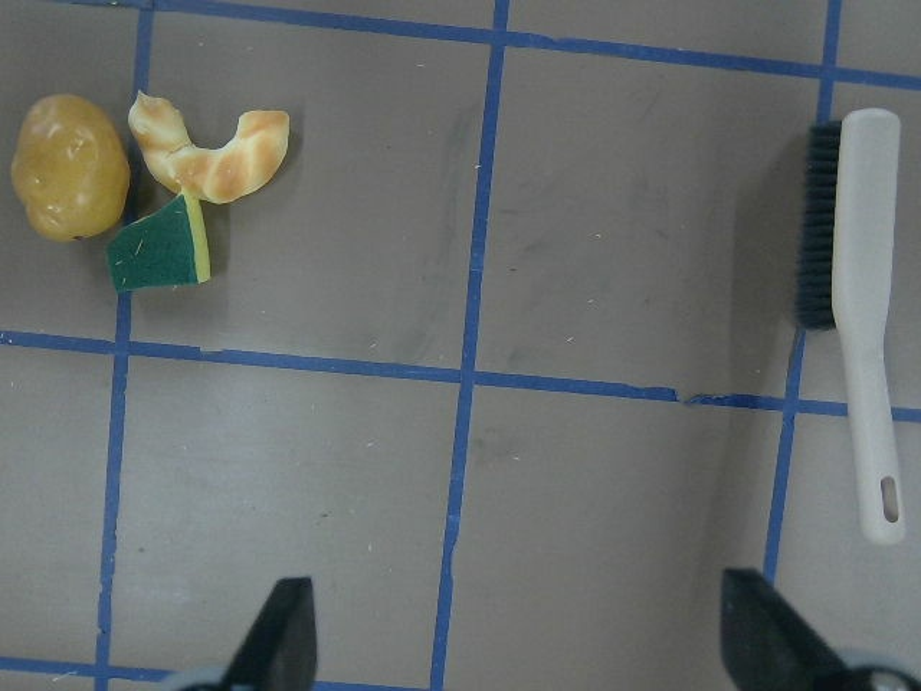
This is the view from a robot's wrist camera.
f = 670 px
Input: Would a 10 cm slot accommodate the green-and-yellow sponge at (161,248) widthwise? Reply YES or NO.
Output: YES.
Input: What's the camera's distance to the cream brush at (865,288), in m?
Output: About 0.434 m.
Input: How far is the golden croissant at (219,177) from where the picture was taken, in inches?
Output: About 17.3 in.
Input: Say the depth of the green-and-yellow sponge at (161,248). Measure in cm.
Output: About 43.6 cm.
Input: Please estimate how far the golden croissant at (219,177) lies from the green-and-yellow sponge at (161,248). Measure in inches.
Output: About 2.3 in.
